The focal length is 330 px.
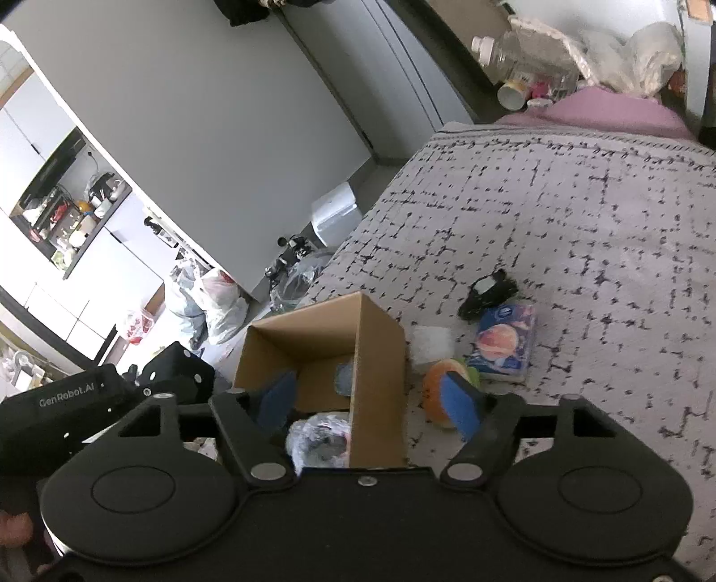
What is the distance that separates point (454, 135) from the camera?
1.783 ft

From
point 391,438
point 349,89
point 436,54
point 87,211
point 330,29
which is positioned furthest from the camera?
point 87,211

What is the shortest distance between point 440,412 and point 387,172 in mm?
1473

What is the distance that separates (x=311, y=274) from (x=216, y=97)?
805mm

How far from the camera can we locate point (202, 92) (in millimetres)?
984

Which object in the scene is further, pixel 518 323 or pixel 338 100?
pixel 338 100

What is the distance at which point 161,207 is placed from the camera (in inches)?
40.88

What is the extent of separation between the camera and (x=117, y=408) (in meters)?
0.138

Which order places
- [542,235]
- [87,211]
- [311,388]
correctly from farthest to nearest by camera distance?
[87,211], [311,388], [542,235]

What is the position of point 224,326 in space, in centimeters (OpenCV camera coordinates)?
(-61.3, 13.3, 134.0)

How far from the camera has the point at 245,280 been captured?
135.8 centimetres

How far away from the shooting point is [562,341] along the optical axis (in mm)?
264

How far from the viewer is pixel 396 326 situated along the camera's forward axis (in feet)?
1.064

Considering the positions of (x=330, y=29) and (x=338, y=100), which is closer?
(x=330, y=29)

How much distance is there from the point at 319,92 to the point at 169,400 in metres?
1.562

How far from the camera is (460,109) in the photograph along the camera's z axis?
1.051m

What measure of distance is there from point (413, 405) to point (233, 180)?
119.6 cm

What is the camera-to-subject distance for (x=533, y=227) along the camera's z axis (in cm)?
34.7

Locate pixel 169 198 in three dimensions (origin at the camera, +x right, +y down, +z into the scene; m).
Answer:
(-0.736, -0.358, 1.049)

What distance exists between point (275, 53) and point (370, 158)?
0.718 metres

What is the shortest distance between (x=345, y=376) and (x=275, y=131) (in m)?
1.241

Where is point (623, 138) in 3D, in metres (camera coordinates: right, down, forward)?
(0.360, -0.221, 0.328)

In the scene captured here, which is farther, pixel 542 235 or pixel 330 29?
pixel 330 29
